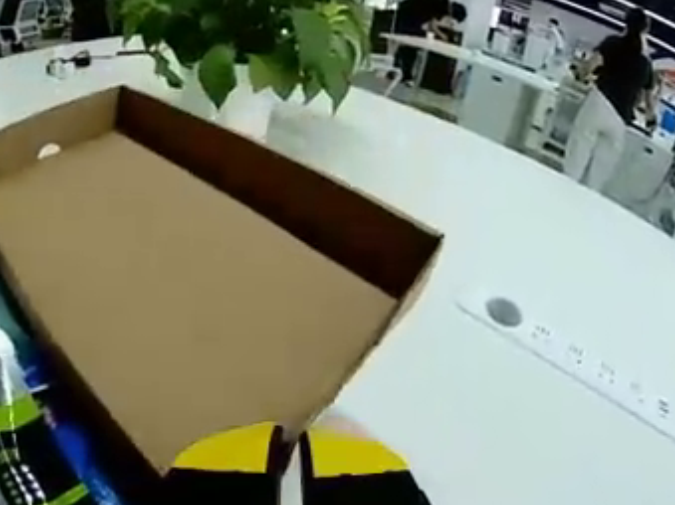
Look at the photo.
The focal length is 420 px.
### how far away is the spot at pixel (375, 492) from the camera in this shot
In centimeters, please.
7.9 cm

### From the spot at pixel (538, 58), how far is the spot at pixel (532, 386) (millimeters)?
5270 mm

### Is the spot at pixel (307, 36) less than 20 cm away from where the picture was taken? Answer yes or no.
no

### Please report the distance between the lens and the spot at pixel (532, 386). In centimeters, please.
31.4 cm

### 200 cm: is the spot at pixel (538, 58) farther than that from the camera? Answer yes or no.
yes

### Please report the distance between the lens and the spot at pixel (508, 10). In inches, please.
211.2 in

